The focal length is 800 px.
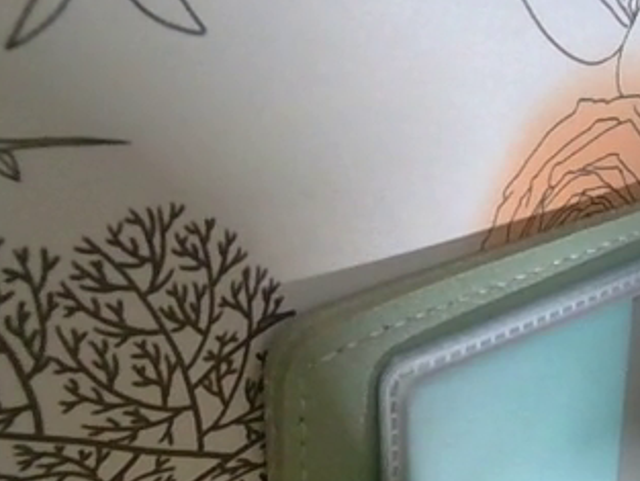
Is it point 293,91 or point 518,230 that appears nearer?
point 293,91

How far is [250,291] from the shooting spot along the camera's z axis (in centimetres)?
7.3

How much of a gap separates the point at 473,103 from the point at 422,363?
0.03 metres

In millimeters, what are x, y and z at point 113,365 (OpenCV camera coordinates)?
(-17, 11, 68)

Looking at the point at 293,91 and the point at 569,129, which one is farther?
the point at 569,129

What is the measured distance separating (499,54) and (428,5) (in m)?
0.01

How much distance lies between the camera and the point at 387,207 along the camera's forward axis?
7.9cm

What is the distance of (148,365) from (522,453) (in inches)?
1.94

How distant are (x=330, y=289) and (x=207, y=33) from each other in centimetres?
2.7

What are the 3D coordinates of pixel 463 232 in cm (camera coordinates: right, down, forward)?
(1.6, -0.1, 8.6)

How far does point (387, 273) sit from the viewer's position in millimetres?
82

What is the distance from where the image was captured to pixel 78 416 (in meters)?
0.07

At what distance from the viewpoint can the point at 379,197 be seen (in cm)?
7.8

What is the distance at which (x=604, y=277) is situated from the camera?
0.310 feet

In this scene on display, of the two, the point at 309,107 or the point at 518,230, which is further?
the point at 518,230

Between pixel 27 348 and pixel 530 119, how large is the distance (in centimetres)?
5.6

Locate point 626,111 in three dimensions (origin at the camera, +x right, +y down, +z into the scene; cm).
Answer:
(3.7, -1.6, 9.5)

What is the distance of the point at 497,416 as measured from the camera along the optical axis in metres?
0.09

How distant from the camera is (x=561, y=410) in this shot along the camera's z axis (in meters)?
0.10

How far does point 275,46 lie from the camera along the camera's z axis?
6.7 cm
